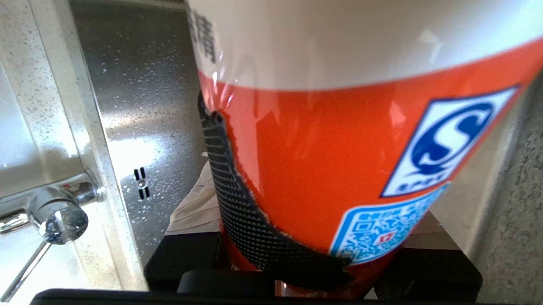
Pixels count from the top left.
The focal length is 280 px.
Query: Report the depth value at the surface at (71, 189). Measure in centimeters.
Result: around 35.4 centimeters
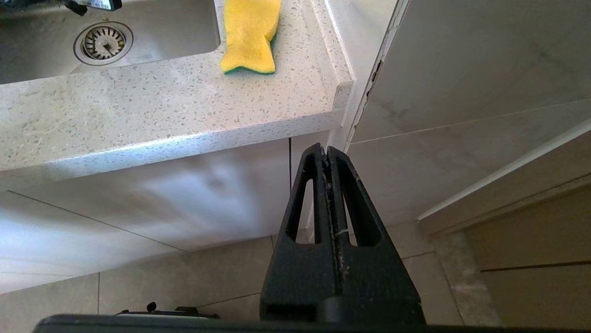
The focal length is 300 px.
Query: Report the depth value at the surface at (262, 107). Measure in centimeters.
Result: around 24.7 centimeters
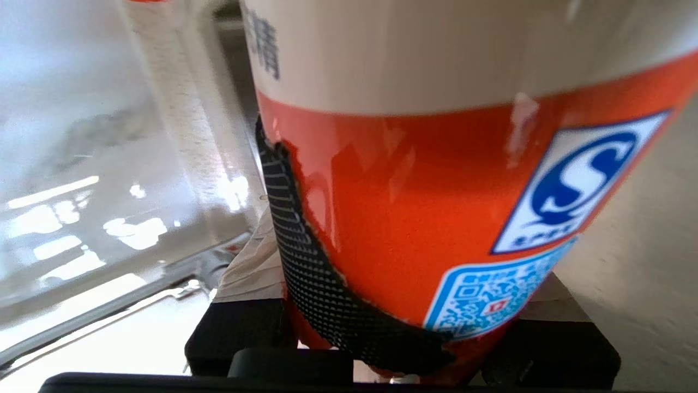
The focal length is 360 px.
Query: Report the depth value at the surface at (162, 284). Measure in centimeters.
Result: around 38.3 centimeters
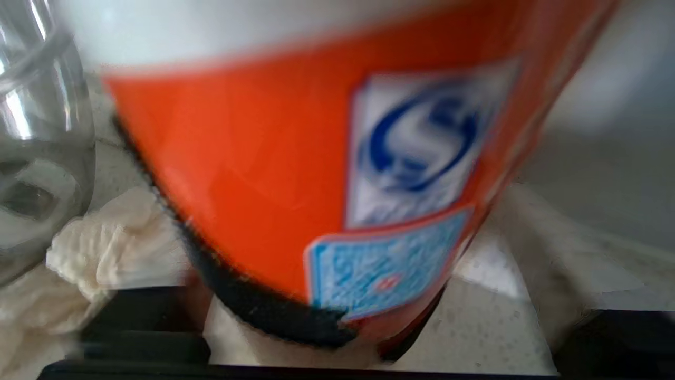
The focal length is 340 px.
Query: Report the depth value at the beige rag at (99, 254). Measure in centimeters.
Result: around 13.5 centimeters
